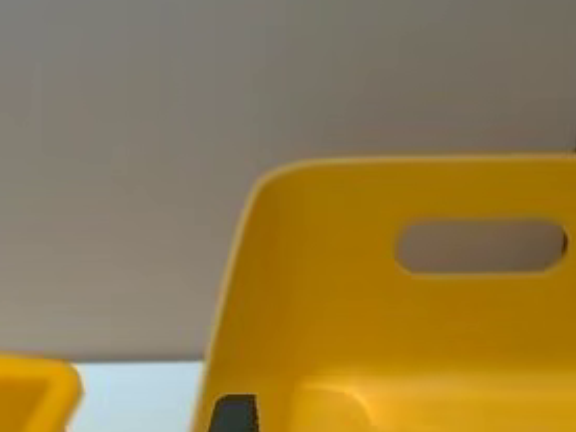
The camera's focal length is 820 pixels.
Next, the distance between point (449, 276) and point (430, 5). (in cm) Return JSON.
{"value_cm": 12.4}
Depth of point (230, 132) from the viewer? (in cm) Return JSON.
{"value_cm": 37.6}
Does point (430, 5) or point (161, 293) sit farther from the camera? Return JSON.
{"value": "point (161, 293)"}
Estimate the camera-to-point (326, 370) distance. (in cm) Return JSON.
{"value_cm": 40.0}
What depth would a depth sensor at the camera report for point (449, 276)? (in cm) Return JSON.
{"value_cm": 38.3}
